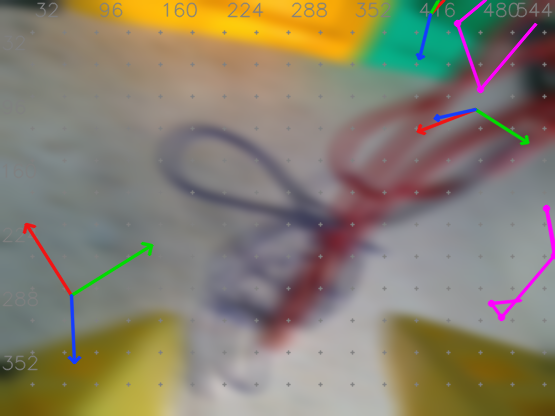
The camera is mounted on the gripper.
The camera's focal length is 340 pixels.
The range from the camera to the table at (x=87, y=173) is 11 centimeters.
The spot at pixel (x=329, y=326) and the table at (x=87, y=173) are 13 centimeters apart.
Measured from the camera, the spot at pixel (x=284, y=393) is 15 centimeters away.
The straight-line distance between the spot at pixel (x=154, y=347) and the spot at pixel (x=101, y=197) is 6 centimeters.
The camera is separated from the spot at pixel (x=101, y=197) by 12 centimeters.
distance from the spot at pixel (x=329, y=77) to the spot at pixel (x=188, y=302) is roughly 14 centimeters
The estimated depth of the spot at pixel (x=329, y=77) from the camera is 19 centimeters.
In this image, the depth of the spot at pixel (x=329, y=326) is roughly 17 centimeters.
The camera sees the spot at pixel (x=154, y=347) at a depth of 8 centimeters.
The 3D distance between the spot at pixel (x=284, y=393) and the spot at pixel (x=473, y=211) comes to 22 centimeters.
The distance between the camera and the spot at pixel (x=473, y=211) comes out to 28 centimeters.
